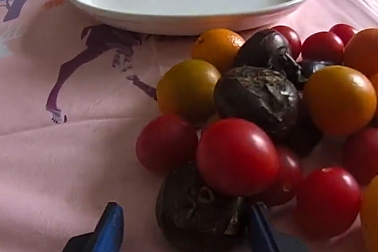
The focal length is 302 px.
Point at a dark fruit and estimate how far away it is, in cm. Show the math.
Pixel: (200, 223)
Edges: (161, 187), (236, 245)
Size in the image = sqrt((236 - 161)**2 + (245 - 187)**2) = 95 px
True size ~ 3.9 cm
Depth = focal length * true size / size in the image = 302 * 3.9 / 95 = 12.4 cm
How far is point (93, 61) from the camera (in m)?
0.226
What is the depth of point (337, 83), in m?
0.126
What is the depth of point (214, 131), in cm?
11.0
